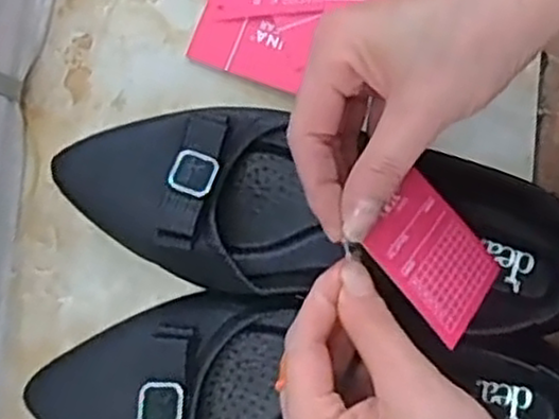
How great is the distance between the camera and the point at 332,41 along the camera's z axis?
294mm

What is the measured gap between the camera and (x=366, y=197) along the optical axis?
0.998ft

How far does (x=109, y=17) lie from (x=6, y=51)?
56 millimetres

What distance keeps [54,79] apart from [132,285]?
4.62 inches

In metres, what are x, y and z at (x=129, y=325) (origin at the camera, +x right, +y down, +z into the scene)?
(-0.069, 0.053, 0.376)

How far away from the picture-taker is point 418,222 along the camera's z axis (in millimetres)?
336

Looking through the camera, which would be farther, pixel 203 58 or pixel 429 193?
pixel 203 58

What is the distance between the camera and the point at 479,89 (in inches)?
11.45

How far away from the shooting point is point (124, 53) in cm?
41.7

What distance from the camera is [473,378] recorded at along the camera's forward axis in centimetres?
37.3

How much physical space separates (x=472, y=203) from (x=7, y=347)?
0.244m

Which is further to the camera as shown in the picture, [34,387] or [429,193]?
[34,387]

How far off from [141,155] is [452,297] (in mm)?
157

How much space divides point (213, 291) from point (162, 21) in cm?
14.7

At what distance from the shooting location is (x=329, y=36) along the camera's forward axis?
0.294 meters

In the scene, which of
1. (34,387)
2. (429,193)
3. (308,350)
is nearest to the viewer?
(308,350)

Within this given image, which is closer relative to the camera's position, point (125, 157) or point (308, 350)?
point (308, 350)

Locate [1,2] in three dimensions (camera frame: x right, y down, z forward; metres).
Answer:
(-0.137, -0.103, 0.390)

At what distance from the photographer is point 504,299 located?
1.218 ft

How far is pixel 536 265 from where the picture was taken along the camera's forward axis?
1.219ft

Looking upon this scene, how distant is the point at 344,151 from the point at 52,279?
0.176m

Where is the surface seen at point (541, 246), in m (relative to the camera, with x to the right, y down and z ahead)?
(0.128, 0.018, 0.371)

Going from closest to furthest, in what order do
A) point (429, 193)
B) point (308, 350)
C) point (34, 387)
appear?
point (308, 350), point (429, 193), point (34, 387)
